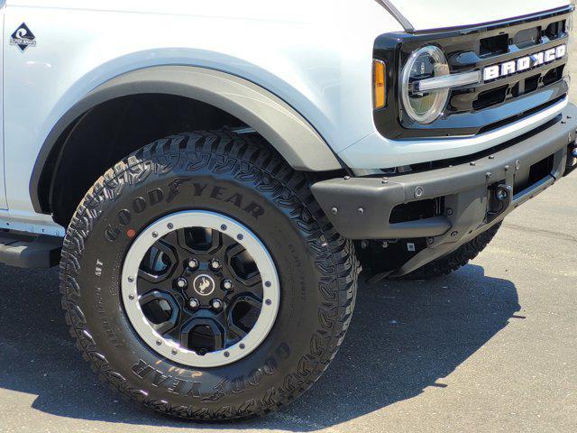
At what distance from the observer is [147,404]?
3.34m

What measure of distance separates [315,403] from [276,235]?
2.45 feet

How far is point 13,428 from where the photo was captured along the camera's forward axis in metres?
3.27

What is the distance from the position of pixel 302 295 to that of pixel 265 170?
0.44 metres

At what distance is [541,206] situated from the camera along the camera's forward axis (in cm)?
627

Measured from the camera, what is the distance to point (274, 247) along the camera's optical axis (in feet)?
10.2

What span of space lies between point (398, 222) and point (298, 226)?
0.33m

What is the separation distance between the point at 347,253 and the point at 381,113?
0.49 meters

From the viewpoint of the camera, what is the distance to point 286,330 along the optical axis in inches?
125

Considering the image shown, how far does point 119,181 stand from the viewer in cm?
324

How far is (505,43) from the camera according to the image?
11.0 ft

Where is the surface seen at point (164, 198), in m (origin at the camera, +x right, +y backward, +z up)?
(-0.43, -3.18, 0.06)

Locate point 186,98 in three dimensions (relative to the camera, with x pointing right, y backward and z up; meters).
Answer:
(-0.38, -3.39, 0.43)

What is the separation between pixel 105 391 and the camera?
3.58 m

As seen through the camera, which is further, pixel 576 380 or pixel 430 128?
pixel 576 380

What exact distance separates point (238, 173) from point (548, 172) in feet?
4.43

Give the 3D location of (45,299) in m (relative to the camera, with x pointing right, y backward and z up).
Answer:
(-1.21, -4.59, -0.41)

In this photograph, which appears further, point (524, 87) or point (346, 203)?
point (524, 87)

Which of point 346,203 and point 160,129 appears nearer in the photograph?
point 346,203

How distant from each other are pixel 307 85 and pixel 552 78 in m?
1.40

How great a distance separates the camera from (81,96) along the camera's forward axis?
3.26 meters
